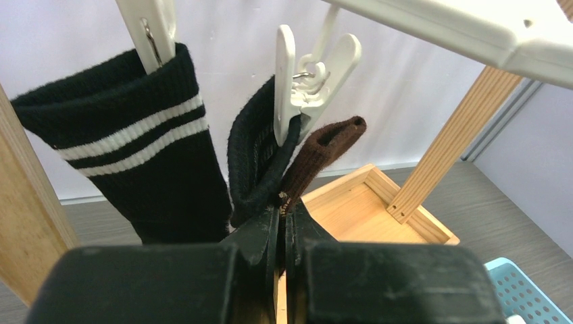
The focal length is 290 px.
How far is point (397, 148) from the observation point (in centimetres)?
74.1

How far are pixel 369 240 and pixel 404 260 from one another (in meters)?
0.568

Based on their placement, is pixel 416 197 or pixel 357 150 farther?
pixel 357 150

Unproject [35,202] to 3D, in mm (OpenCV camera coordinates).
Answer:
(-66, 10, 76)

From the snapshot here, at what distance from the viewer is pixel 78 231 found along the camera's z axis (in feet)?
1.520

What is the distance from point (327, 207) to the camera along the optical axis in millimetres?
600

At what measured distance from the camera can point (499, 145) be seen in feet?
2.630

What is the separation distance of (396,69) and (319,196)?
0.285 metres

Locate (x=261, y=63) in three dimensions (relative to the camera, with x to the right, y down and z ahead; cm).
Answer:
(-3.9, -15.8, 45.9)

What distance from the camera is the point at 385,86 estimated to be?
57.8 cm

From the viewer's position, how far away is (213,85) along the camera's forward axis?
0.457 metres

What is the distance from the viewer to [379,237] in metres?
0.574

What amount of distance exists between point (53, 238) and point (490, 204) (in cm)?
87.6

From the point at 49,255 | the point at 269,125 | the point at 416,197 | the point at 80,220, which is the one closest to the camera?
the point at 49,255

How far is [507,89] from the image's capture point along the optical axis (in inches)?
15.64

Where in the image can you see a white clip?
(297,88)

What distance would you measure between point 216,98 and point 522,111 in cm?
77.4

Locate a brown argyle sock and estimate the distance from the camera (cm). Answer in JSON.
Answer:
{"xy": [317, 152], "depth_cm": 11.3}

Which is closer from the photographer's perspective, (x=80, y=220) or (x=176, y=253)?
(x=176, y=253)
